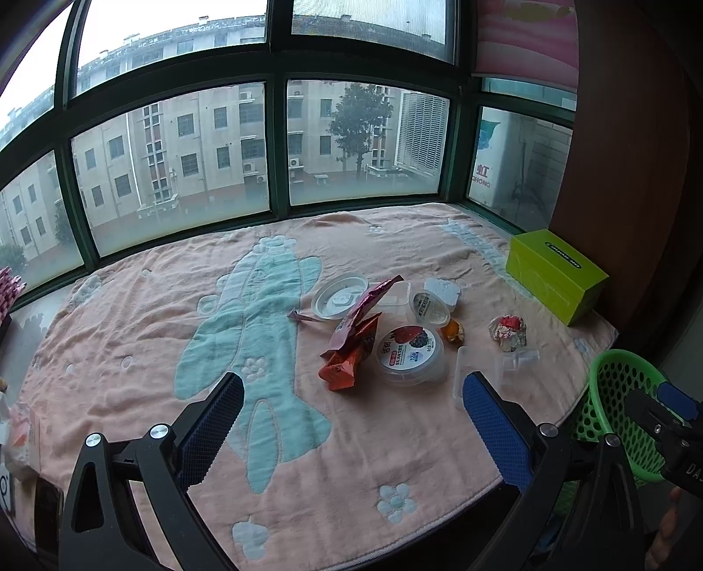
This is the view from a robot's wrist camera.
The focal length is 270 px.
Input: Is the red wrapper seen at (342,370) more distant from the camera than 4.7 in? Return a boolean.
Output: True
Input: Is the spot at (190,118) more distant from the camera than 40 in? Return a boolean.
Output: False
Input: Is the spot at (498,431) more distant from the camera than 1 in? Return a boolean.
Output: True
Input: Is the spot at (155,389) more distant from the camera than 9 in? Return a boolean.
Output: True
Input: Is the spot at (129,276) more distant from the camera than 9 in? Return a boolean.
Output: True
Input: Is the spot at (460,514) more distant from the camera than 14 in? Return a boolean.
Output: False
